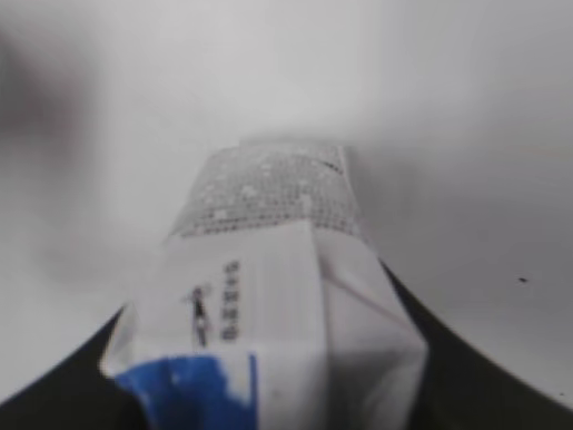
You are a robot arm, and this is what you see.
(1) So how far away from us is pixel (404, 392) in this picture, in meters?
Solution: 0.075m.
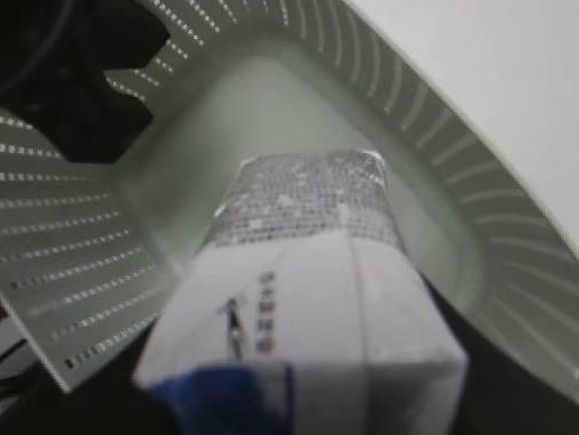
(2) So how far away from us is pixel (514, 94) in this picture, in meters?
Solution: 0.327m.
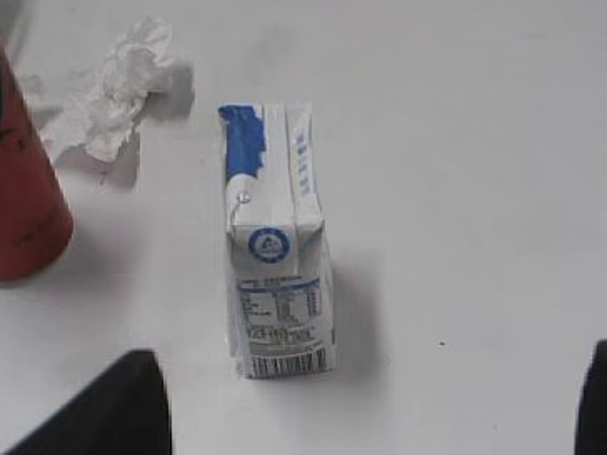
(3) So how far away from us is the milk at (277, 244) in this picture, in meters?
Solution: 0.285m.
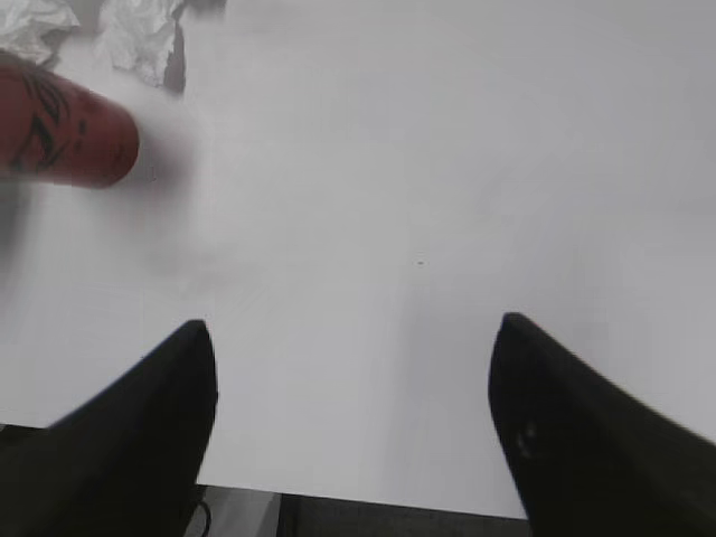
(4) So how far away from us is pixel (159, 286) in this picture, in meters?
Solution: 0.341m.
